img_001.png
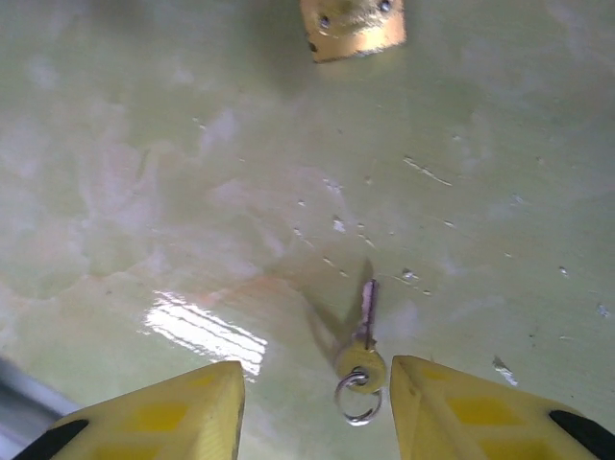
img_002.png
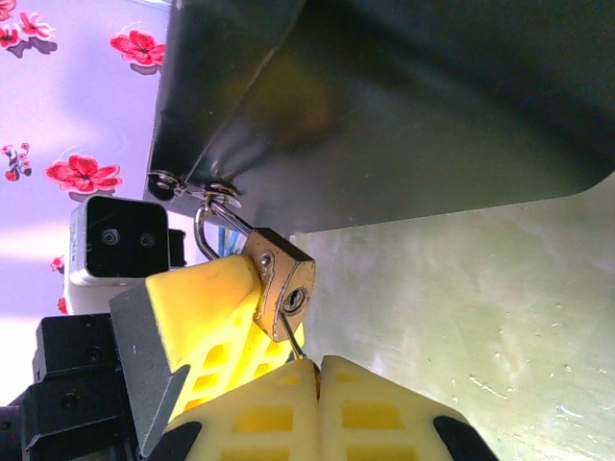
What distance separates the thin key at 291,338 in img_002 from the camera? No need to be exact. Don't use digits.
twelve centimetres

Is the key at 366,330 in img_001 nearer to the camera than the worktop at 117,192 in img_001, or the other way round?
the key

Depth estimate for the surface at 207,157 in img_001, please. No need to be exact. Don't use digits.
thirteen centimetres

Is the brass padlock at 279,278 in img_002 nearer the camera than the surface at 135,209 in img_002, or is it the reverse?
the brass padlock at 279,278 in img_002

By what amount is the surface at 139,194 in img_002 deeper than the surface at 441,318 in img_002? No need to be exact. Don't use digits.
fifty-five centimetres

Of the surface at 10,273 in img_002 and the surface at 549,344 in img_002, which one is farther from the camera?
the surface at 10,273 in img_002

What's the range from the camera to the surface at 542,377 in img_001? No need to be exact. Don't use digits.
eleven centimetres

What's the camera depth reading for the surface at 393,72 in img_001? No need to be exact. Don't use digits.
twelve centimetres

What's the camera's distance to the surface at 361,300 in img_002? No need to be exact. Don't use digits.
twenty-two centimetres

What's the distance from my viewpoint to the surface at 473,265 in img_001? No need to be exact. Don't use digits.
eleven centimetres

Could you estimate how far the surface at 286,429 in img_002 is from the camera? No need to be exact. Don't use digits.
seven centimetres

